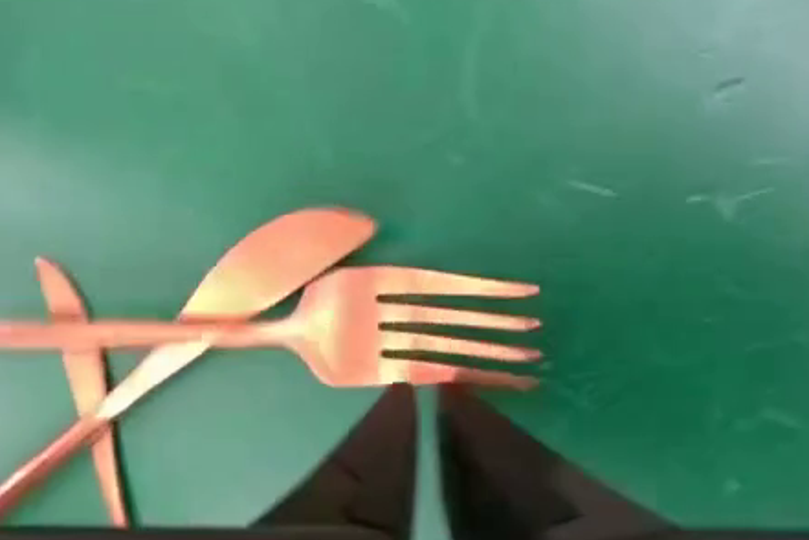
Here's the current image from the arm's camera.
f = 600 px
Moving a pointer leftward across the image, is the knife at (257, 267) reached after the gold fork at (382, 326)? yes
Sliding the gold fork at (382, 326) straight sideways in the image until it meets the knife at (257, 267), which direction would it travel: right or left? left
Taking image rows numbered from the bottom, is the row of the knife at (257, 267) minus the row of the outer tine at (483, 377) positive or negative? positive
